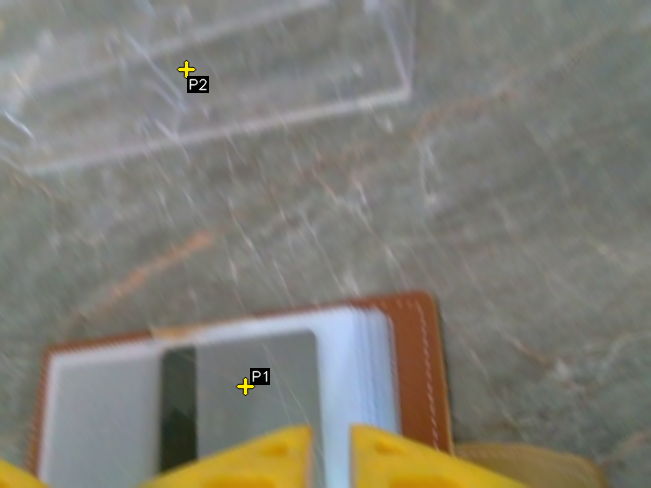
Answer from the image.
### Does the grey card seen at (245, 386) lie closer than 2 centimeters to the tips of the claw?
No.

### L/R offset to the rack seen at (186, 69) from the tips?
Left: 6.3 centimeters.

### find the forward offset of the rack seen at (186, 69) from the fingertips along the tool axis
14.7 centimeters.

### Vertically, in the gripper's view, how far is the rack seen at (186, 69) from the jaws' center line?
Up: 6.7 centimeters.

